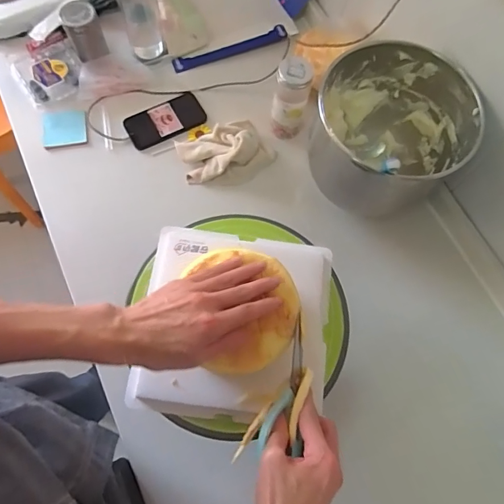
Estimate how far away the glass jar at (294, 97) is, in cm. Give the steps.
Edge pixels: (297, 56), (284, 138)
True size ≈ 14.7 cm
Size in pixels = √((297 - 284)² + (138 - 56)²) = 83 px
Focal length ≈ 420 px
Distance from the camera = focal length × true size / size in pixels = 420 × 14.7 / 83 = 74.4 cm
